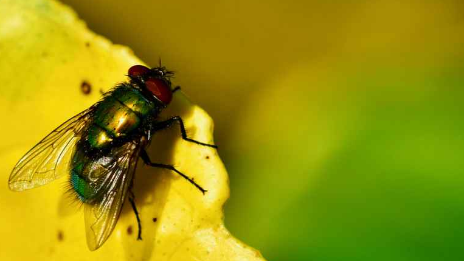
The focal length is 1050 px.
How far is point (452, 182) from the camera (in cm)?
5.6
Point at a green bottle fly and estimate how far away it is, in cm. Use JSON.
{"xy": [105, 150], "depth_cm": 6.3}
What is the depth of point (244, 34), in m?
0.079
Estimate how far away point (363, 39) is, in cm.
7.7
